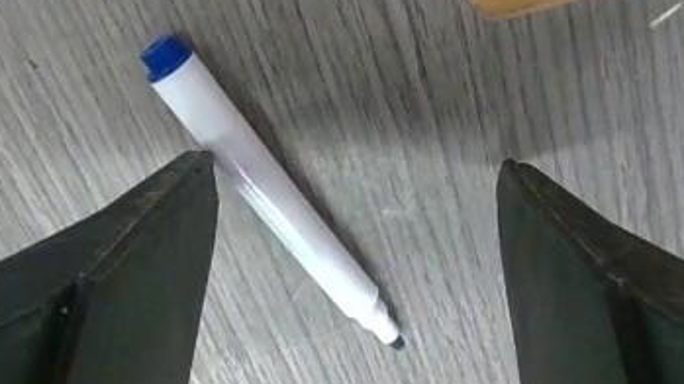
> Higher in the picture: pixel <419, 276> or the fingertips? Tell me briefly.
The fingertips are higher in the picture.
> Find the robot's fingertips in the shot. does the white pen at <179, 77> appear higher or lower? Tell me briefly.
In the shot, the white pen at <179, 77> appears higher than the robot's fingertips.
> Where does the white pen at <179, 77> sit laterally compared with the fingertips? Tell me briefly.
1.2 in to the left to line up with the white pen at <179, 77>.
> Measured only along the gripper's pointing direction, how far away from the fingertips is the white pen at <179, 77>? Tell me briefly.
Looks like 0.3 in.
